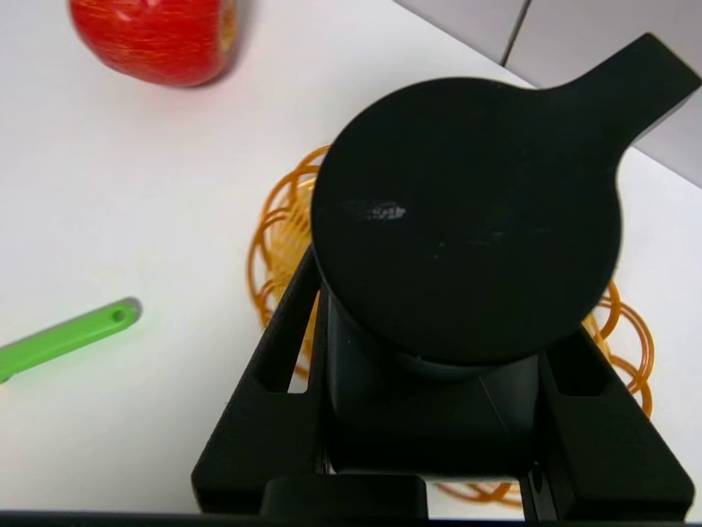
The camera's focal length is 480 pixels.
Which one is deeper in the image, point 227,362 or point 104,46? Point 227,362.
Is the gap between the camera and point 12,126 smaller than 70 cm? Yes.
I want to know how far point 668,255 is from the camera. 24.7 cm.
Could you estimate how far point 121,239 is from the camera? 27.1 cm.
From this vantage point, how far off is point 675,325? 23.8 cm.
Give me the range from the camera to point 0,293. 26.8 cm.
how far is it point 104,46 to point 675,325 30.7 cm.
